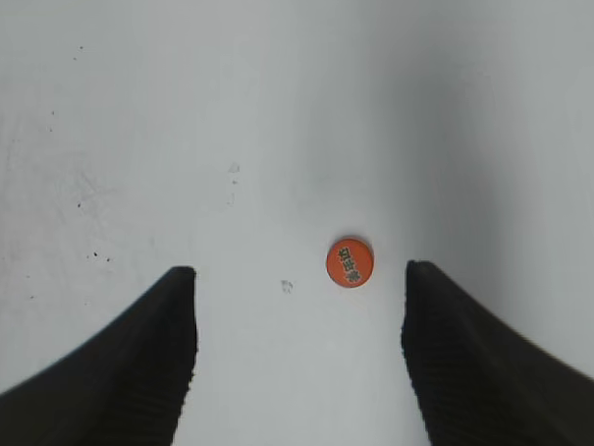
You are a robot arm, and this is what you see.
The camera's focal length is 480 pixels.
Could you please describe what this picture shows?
A small, round orange object with dark markings on top sits on a scuffed, pale surface, with two dark, blurry gripper fingers at the bottom edge of the view.

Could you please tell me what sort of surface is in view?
A plain, pale grey-white surface

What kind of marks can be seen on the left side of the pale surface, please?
Dark specks and scuffs

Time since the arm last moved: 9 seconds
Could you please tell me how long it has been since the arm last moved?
It has been 9 seconds since the arm last moved.

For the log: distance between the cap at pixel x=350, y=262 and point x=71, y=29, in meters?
0.241

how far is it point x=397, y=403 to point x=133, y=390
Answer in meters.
0.252

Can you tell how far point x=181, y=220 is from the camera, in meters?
0.317

